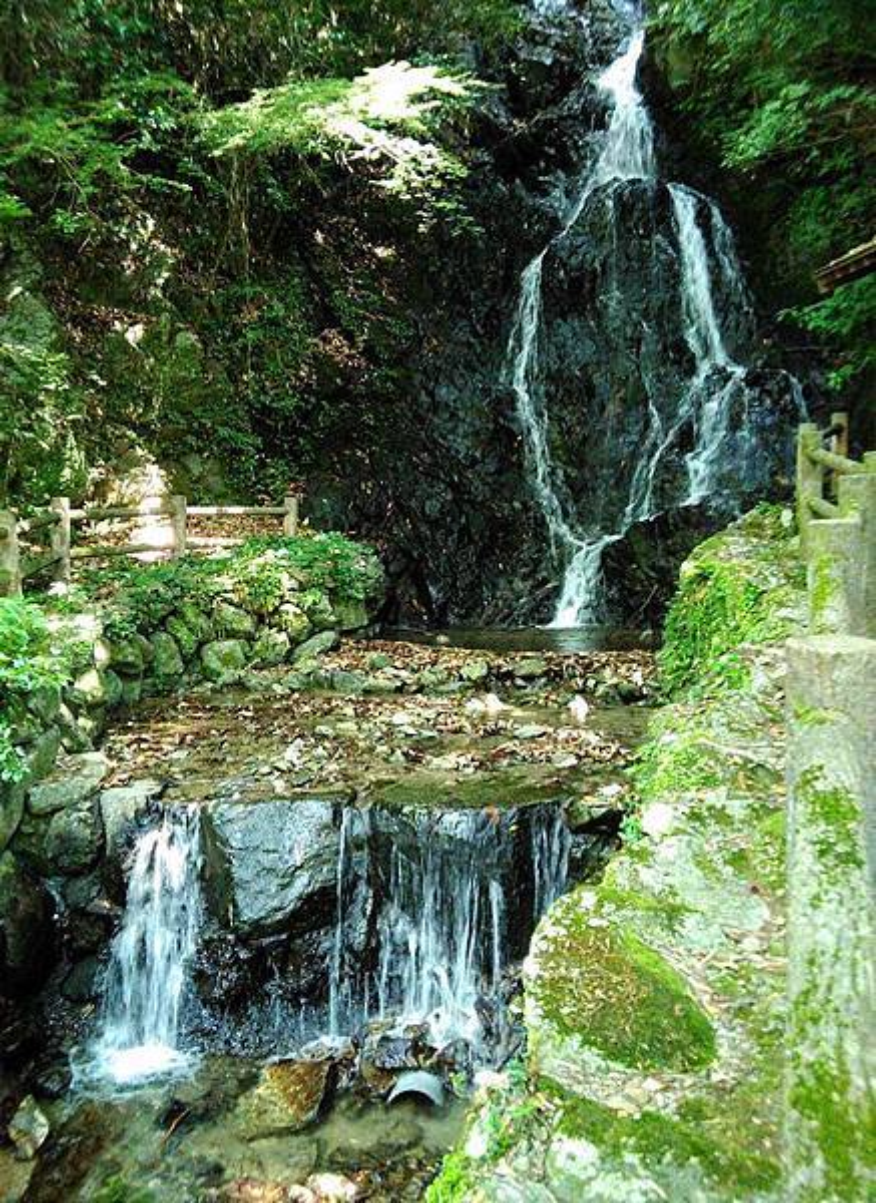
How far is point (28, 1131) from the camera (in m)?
4.781
